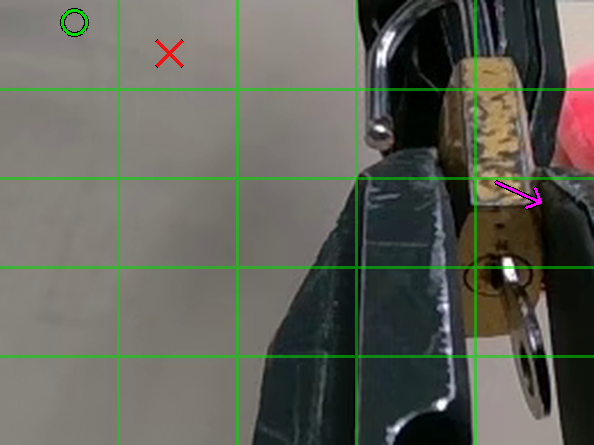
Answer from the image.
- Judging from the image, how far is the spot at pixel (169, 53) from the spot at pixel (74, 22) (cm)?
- It comes to 3.1 cm.
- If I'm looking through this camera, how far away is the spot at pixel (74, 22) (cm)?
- Approximately 29.4 cm.
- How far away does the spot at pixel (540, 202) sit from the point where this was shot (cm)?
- Maybe 9.4 cm.
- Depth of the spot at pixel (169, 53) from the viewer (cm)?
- It's about 30.4 cm away.
